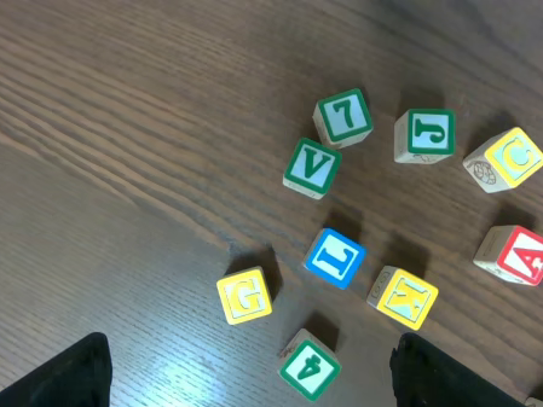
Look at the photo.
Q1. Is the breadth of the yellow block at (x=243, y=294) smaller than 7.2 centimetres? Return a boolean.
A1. true

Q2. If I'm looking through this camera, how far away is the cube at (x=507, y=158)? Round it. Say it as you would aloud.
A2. twenty-five centimetres

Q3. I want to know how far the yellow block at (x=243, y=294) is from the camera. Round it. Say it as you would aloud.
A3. twenty-six centimetres

